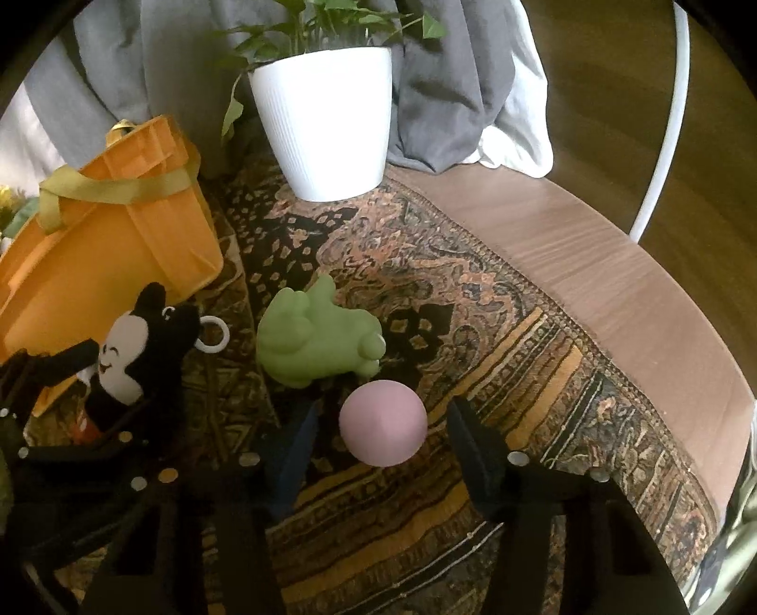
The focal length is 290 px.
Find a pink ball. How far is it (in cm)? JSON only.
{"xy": [382, 424], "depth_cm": 10.4}
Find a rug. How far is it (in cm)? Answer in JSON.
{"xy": [472, 331], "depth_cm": 16.7}
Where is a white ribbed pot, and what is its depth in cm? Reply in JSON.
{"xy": [326, 122], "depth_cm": 20.4}
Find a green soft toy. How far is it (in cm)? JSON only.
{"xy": [317, 347], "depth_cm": 12.5}
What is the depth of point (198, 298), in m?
0.200
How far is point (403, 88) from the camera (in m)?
0.275
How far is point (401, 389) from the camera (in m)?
0.113
